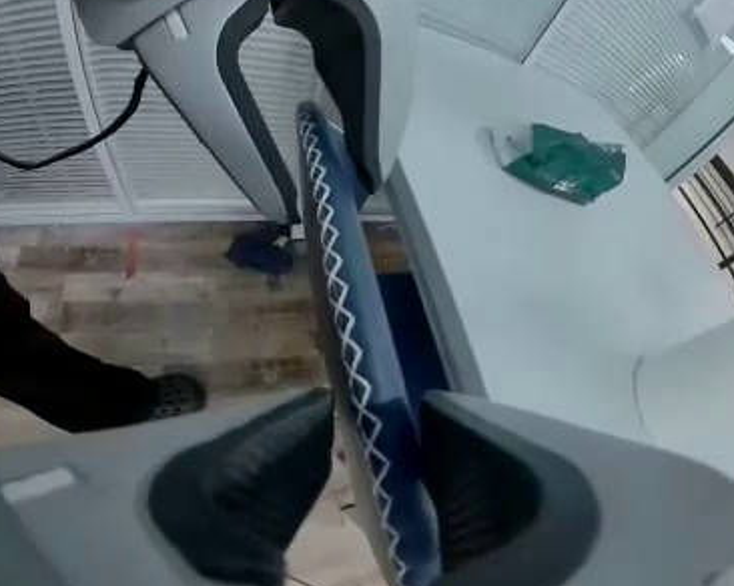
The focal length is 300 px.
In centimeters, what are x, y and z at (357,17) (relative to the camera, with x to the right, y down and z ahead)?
(-0.4, -10.1, 8.4)

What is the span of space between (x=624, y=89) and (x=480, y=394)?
135.1 cm

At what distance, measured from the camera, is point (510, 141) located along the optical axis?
11.96 inches

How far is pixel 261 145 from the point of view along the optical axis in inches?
4.12

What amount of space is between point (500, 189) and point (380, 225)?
38.36 inches

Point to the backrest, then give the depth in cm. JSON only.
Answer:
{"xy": [341, 314], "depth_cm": 11.1}

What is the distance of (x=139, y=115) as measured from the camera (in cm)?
57.0

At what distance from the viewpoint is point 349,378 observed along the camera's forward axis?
0.107 meters

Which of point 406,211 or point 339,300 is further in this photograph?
point 406,211

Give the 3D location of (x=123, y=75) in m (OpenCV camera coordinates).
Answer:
(-0.562, -0.464, 0.464)

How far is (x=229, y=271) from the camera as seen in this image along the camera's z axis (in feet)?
3.163

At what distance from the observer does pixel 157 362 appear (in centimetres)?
78.1

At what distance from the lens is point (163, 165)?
0.742 meters

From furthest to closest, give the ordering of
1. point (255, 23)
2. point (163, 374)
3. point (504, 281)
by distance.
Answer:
point (163, 374) → point (504, 281) → point (255, 23)

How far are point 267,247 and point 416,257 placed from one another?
2.872ft

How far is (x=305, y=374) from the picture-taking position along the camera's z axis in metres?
0.936

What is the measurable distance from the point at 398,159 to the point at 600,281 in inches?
10.41

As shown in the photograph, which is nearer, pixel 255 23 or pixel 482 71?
pixel 255 23
